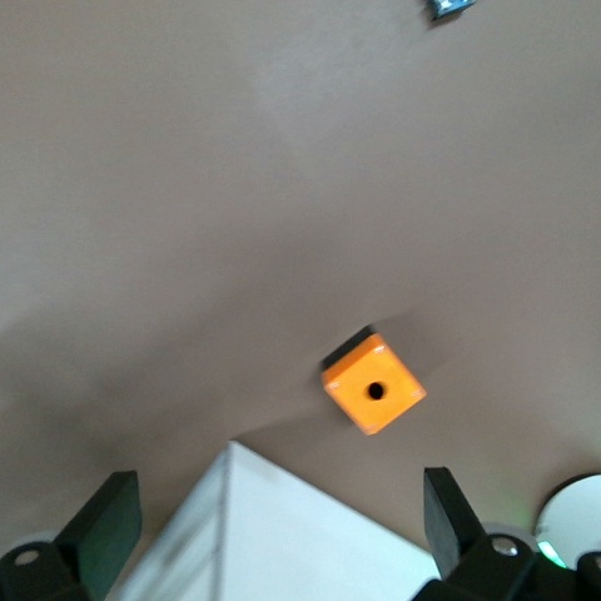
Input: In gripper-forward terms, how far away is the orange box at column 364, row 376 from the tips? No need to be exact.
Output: 32 cm
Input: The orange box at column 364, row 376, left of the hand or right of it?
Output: Right
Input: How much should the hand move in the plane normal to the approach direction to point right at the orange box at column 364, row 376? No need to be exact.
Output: 7 cm right; 5 cm down
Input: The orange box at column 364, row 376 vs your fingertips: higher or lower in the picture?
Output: Higher
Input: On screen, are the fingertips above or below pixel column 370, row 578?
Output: Above
